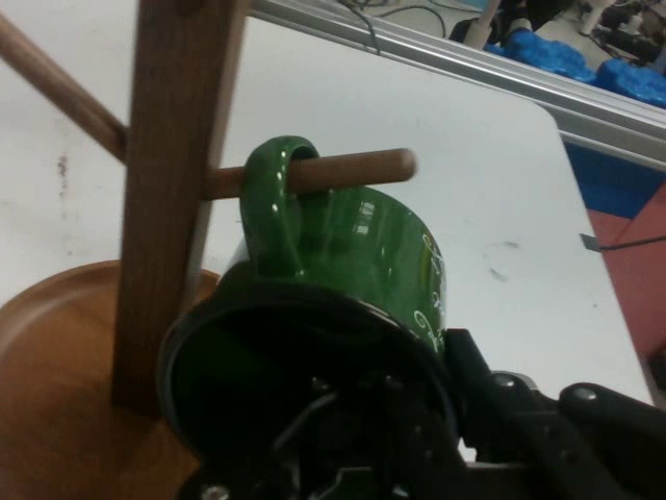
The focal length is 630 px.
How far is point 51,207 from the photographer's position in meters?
0.36

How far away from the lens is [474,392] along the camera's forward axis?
14.2 centimetres

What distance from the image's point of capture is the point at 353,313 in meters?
0.14

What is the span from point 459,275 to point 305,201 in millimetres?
259

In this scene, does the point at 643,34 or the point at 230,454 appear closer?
the point at 230,454

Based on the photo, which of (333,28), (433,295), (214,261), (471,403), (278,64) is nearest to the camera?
(471,403)

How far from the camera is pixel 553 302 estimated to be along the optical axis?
0.43 m

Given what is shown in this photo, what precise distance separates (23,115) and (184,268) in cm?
27.6

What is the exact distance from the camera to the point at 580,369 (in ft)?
1.28

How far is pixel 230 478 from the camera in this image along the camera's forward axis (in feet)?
0.36

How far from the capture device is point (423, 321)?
0.16m

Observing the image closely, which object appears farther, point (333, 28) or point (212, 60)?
point (333, 28)

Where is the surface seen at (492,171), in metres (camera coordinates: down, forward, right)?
(-0.065, 0.528, 0.133)

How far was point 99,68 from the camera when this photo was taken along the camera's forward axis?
0.48 meters

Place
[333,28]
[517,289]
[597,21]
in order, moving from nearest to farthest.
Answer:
[517,289] → [333,28] → [597,21]

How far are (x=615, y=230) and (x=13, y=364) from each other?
3.104ft

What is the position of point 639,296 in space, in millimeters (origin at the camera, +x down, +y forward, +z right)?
(85, 1146, 551)

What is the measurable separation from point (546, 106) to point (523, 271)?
17.82 inches

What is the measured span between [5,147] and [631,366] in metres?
0.41

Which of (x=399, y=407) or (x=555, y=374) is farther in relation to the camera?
(x=555, y=374)

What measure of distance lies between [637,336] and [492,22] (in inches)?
33.12

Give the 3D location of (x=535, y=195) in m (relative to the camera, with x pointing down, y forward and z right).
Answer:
(-0.044, 0.518, 0.165)

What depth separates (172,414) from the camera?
172 millimetres
